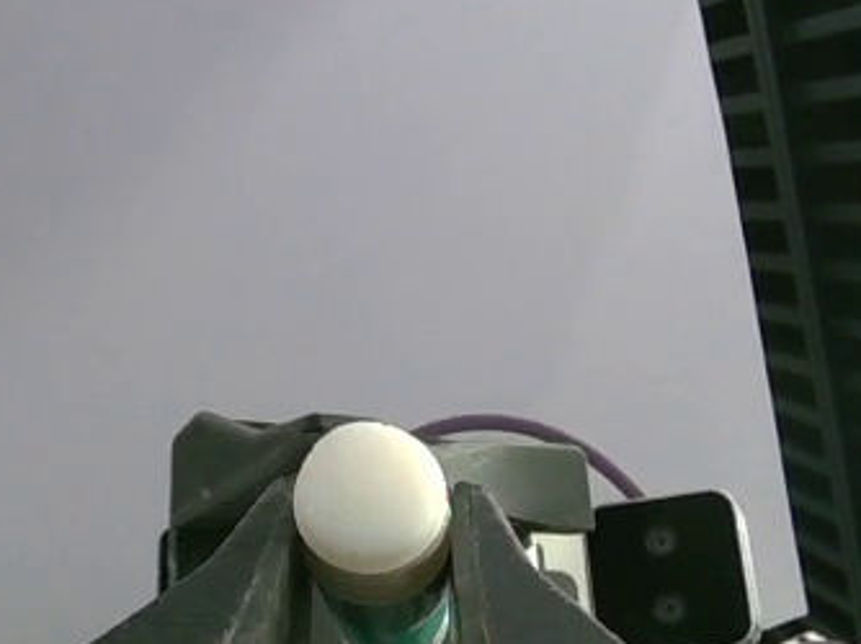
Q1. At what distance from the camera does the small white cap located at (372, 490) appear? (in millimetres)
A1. 129

